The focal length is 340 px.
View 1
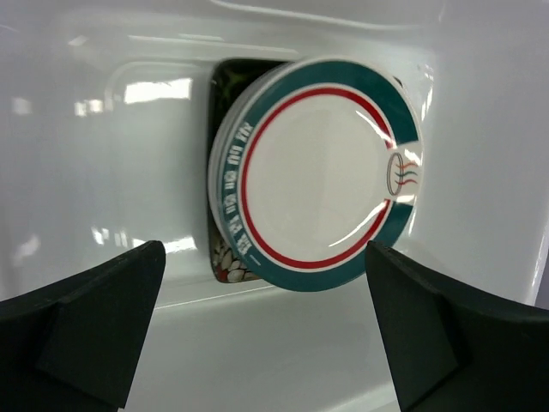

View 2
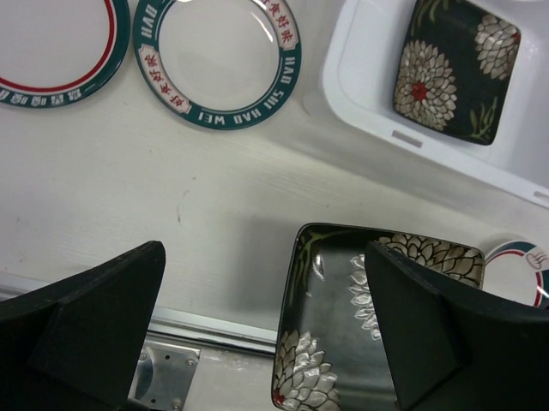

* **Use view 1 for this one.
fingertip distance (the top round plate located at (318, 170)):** 15.5 cm
